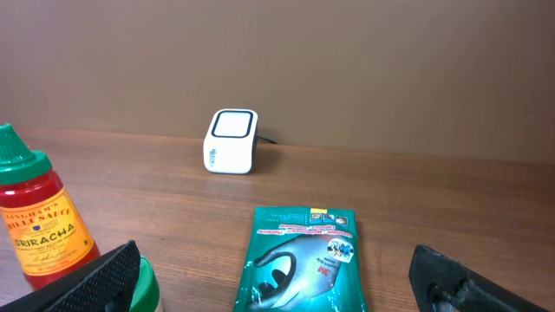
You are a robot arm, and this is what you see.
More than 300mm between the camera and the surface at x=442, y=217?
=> Yes
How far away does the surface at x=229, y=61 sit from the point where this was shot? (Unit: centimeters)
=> 58.6cm
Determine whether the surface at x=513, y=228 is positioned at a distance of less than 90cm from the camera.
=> Yes
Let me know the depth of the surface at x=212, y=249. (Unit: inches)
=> 13.9in
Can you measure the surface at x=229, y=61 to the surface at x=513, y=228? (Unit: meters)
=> 0.559m
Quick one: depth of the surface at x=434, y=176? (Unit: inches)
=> 20.5in
